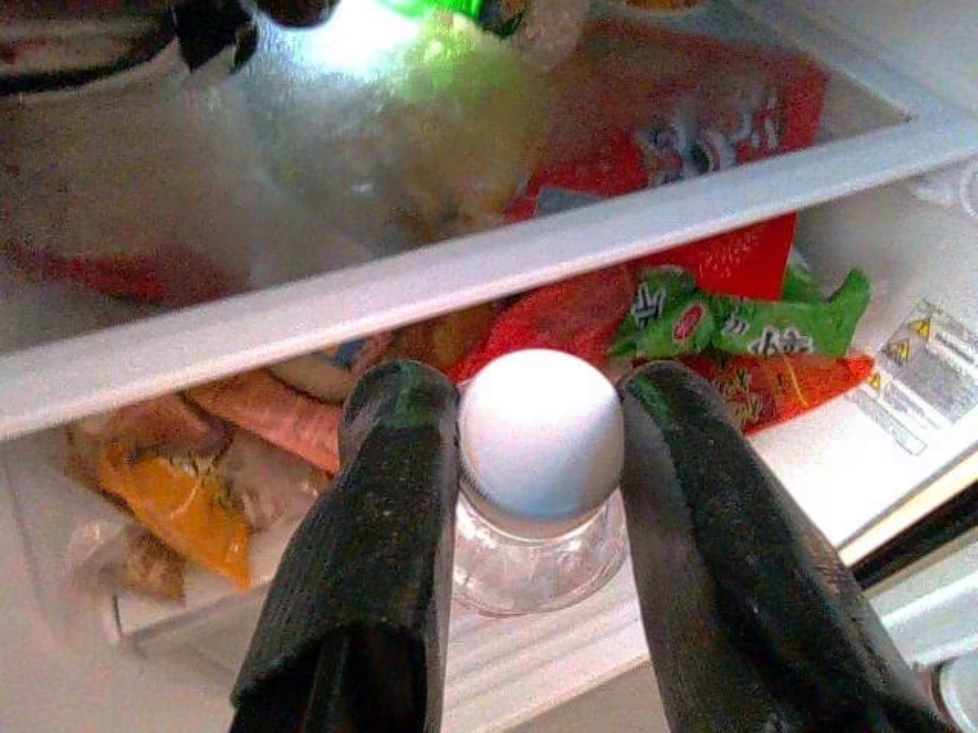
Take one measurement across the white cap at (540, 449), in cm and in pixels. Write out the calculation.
True span ≈ 2.9 cm
Edge pixels: (540, 350), (540, 536)
Span in pixels = 536 - 350 = 186 px
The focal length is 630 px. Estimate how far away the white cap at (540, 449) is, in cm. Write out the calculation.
Distance from the camera = focal length * true span / span in pixels = 630 * 2.9 / 186 = 9.8 cm
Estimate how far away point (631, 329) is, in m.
0.418
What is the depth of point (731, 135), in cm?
42.8
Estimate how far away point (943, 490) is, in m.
0.477
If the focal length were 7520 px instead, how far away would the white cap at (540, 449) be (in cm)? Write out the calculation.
Distance from the camera = focal length * true span / span in pixels = 7520 * 2.9 / 186 = 117.2 cm
